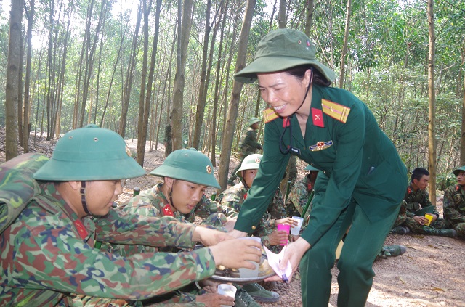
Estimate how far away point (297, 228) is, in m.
2.01
